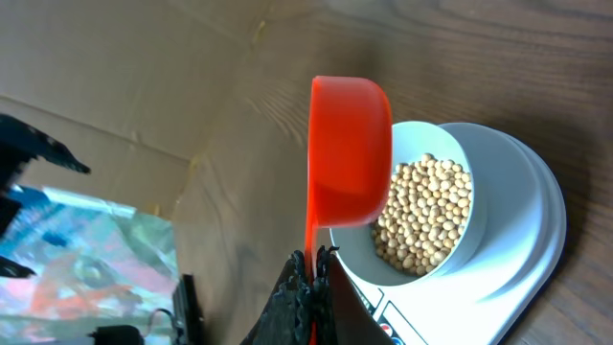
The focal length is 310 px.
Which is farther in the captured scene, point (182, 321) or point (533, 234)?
point (182, 321)

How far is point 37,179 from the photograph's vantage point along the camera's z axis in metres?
0.822

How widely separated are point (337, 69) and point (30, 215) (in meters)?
0.926

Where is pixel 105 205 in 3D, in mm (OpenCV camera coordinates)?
(-585, 103, 913)

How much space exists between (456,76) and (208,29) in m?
0.741

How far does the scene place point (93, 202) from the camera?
0.897 metres

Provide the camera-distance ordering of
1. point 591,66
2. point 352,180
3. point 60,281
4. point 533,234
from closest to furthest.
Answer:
point 352,180
point 533,234
point 591,66
point 60,281

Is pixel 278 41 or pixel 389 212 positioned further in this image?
pixel 278 41

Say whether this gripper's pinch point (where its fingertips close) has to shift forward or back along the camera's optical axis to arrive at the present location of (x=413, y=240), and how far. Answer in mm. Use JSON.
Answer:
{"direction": "forward", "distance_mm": 140}

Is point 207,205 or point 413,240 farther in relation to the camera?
point 207,205

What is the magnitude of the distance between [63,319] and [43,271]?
0.692ft

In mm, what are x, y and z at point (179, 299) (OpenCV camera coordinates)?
(-255, 265, 636)

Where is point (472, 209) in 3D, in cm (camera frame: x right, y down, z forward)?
(9.4, 2.1, 17.2)

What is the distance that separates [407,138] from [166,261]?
104.6 cm

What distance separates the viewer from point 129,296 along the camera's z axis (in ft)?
3.519

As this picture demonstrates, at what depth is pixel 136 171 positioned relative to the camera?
2.994ft

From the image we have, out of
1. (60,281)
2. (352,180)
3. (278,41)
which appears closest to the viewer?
(352,180)

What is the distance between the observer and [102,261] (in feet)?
3.226

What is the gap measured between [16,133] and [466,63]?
42.3cm

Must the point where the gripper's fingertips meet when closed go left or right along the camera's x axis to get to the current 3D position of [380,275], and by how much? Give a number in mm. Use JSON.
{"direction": "right", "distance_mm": 57}

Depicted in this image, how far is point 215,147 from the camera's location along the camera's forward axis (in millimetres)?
851

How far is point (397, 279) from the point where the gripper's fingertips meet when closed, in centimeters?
15.3

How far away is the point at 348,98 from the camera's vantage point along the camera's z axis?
0.108 meters

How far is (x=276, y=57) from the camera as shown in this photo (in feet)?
2.355

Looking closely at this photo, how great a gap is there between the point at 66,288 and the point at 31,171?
40.9cm

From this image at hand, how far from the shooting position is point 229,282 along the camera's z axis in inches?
21.34

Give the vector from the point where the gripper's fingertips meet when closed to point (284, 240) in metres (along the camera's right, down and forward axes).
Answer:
(-0.027, 0.066, 0.357)
